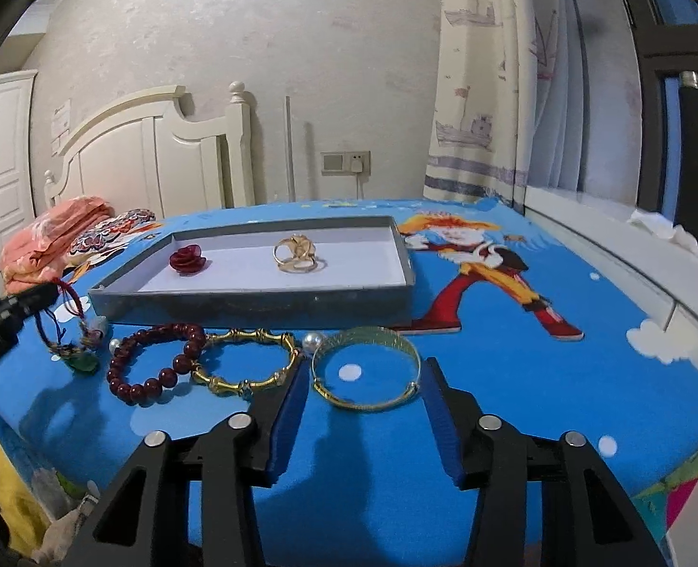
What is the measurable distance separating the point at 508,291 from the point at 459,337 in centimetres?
8.8

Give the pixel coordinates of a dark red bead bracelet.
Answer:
(155, 361)

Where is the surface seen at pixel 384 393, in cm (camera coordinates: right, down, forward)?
(1.8, 5.7, 14.4)

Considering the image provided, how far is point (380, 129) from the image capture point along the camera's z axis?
93.1 cm

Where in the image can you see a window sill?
[649, 275]

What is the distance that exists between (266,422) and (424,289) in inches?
7.50

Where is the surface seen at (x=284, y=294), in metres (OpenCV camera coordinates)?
(-0.041, 0.007, 0.182)

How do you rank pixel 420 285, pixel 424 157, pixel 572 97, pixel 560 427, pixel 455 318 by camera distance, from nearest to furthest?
pixel 560 427, pixel 455 318, pixel 420 285, pixel 572 97, pixel 424 157

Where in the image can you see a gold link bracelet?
(248,361)

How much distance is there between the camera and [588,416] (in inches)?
4.19

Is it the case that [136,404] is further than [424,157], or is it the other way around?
[424,157]

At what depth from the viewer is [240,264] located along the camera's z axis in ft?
0.991

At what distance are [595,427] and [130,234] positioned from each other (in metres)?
0.738

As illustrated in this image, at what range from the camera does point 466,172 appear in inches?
26.09

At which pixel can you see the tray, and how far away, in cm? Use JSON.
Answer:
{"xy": [248, 299], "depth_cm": 18.5}

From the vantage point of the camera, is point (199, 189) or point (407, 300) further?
point (199, 189)

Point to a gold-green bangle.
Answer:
[367,365]

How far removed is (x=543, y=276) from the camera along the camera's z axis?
10.04 inches

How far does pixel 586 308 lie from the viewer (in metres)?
0.196

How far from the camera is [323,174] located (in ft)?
3.331

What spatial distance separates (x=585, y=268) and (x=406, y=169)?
0.822 m

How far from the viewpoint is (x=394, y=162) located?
0.980 meters
